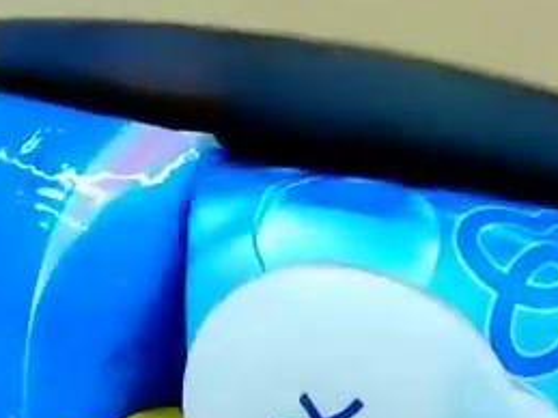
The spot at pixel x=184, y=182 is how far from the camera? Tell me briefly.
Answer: The range from the camera to the spot at pixel x=184, y=182 is 10.3 cm.
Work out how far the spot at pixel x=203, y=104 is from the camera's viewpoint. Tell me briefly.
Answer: In this image, the depth of the spot at pixel x=203, y=104 is roughly 10.0 cm.
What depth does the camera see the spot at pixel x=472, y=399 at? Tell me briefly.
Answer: The range from the camera to the spot at pixel x=472, y=399 is 6.6 cm.
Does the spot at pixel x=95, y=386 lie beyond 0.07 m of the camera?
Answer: Yes.
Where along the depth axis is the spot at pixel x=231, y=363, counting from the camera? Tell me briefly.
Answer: The z-distance from the camera to the spot at pixel x=231, y=363 is 7.7 cm.
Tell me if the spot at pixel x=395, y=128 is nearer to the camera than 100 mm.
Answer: Yes.
